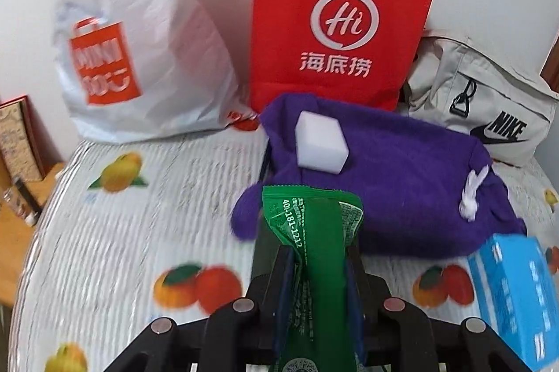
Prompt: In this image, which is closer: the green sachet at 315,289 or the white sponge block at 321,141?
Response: the green sachet

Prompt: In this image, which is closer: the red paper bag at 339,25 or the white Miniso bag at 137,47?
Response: the white Miniso bag

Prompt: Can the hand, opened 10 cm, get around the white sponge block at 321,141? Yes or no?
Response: yes

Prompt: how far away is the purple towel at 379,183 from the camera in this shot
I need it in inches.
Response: roughly 12.8 in

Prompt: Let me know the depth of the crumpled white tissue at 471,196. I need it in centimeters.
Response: roughly 30.5 cm

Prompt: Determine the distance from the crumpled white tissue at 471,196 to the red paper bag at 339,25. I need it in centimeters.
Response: roughly 27.2 cm

